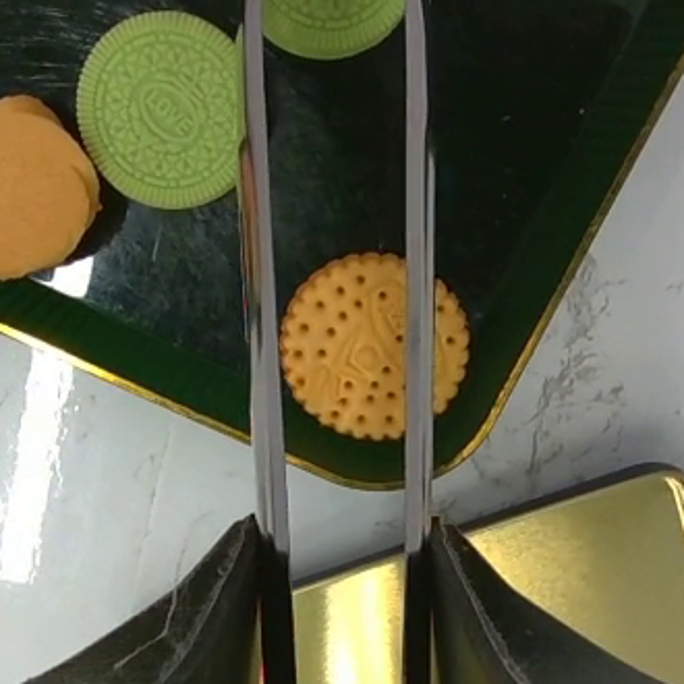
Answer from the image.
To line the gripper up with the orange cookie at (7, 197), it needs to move 7.9 cm left.
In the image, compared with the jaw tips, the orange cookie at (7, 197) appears higher.
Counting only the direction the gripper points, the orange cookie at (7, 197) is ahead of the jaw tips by 8.4 cm.
